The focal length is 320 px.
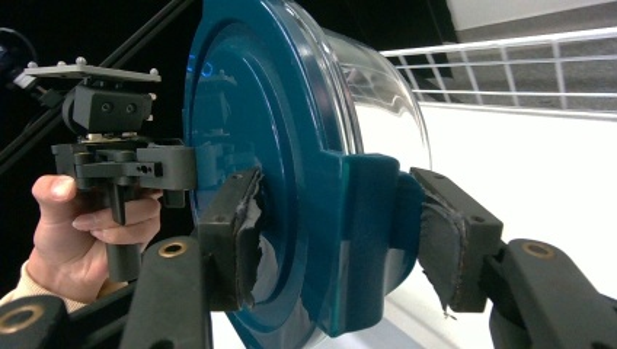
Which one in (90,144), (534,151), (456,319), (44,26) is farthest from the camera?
(44,26)

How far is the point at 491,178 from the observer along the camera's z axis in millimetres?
396

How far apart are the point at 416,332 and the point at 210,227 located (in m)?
0.342

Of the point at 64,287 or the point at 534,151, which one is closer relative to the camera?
the point at 64,287

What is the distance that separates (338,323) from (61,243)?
240 mm

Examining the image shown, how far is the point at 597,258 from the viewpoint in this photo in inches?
11.41

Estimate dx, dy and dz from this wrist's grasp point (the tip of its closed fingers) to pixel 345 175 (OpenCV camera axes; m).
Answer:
(0.000, -0.006, -0.038)

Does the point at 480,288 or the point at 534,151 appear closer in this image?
the point at 480,288

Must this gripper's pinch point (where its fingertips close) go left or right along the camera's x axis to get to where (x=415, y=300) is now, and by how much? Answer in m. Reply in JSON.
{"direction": "right", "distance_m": 0.113}

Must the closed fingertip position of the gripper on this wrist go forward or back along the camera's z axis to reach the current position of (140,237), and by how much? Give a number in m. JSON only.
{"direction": "forward", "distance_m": 0.135}

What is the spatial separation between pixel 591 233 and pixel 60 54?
3.799ft

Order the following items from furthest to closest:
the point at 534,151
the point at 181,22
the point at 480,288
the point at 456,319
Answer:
the point at 181,22 > the point at 534,151 > the point at 456,319 > the point at 480,288

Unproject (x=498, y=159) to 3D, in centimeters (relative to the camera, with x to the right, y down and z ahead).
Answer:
(24.6, -1.9, 40.7)

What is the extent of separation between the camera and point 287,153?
0.095 meters

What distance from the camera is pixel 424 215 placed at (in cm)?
8.6

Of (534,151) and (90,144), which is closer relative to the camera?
(90,144)

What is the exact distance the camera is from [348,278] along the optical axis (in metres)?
0.080

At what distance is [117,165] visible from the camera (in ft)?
0.574

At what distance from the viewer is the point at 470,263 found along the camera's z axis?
2.74 inches

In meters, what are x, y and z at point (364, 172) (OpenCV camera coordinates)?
(0.013, 0.000, 0.075)

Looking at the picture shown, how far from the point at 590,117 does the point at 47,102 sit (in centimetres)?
115.2

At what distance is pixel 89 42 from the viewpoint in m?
0.874

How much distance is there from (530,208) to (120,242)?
15.98 inches

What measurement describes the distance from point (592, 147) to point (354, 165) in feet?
1.385

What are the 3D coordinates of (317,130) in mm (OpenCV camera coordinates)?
(3, -11, 82)

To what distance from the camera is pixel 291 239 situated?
98 millimetres

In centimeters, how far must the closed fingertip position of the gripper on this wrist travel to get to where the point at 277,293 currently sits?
4.4
